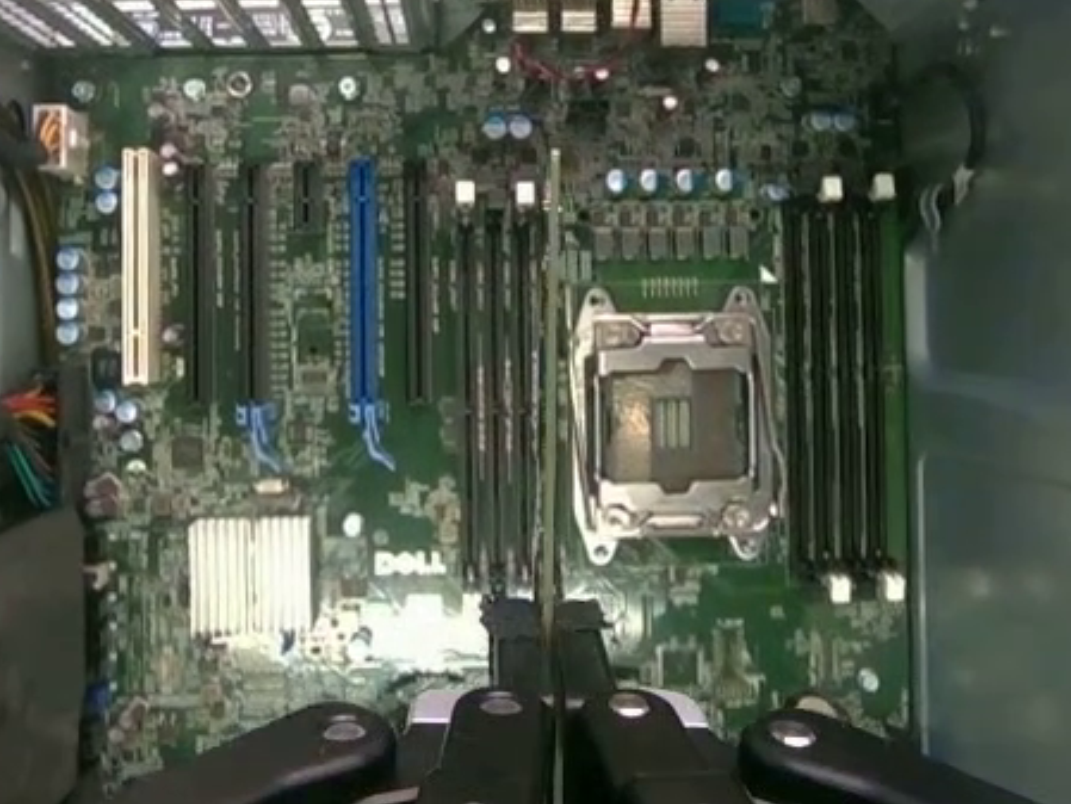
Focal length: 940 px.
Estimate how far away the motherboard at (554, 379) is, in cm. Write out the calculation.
True size: about 30.4 cm
Edges: (97, 414), (899, 354)
Size in the image = sqrt((899 - 97)^2 + (414 - 354)^2) = 804 px
Distance = focal length * true size / size in the image = 940 * 30.4 / 804 = 35.5 cm
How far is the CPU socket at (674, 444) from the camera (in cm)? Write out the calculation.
True size: about 8.4 cm
Edges: (670, 313), (677, 537)
Size in the image = sqrt((677 - 670)^2 + (537 - 313)^2) = 224 px
Distance = focal length * true size / size in the image = 940 * 8.4 / 224 = 35.2 cm
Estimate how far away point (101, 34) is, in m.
0.332
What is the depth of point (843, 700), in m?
0.358
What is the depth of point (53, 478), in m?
0.327
